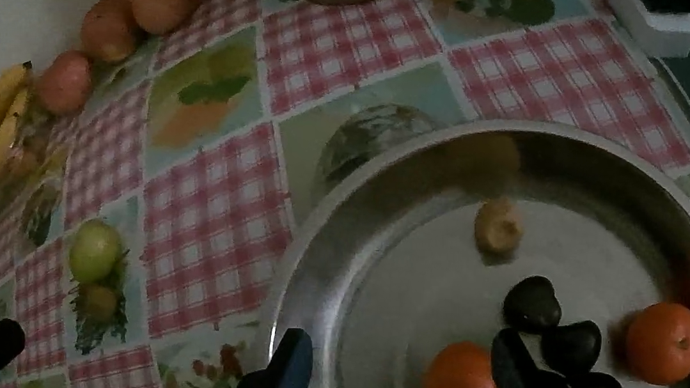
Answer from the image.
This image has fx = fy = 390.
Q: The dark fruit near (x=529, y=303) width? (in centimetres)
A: 2.6
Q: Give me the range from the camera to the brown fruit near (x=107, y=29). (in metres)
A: 0.286
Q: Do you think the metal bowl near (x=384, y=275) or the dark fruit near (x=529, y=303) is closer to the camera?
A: dark fruit
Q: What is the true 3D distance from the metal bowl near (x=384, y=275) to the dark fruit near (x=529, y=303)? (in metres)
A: 0.075
